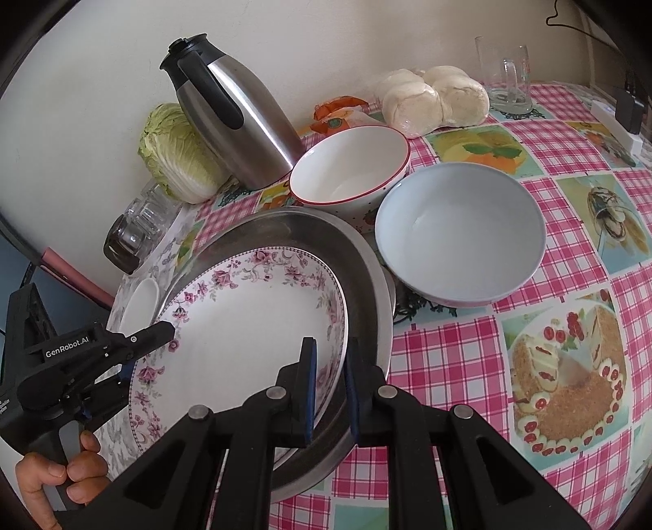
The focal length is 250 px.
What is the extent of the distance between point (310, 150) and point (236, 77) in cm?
17.1

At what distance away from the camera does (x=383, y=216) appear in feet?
0.54

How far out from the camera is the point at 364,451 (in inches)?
5.55

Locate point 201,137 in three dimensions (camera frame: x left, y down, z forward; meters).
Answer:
(0.186, -0.216, 0.300)

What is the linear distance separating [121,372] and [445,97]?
435 mm

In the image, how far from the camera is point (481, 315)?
15.2 cm

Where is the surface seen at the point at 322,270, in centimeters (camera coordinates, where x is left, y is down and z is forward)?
(0.2, -0.6, 15.4)

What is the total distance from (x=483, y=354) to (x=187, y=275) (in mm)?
267

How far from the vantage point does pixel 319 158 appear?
24.0 cm

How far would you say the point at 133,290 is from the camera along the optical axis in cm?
44.4

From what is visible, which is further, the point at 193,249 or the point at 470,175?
the point at 193,249

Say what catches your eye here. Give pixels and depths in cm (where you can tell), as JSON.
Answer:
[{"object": "glass mug", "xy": [505, 77]}, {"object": "pale blue bowl", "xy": [460, 232], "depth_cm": 16.1}, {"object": "steel thermos jug", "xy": [236, 114], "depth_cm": 23.0}, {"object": "red-rimmed bowl", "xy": [350, 167], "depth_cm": 25.2}]

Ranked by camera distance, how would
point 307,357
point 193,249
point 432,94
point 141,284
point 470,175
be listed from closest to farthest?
point 307,357, point 470,175, point 432,94, point 141,284, point 193,249

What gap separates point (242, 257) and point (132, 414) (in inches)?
6.24

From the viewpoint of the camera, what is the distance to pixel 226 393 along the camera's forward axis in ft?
0.51

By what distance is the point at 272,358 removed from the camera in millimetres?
154

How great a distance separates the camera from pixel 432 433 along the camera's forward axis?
6.3 cm

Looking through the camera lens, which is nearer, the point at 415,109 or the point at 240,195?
the point at 415,109
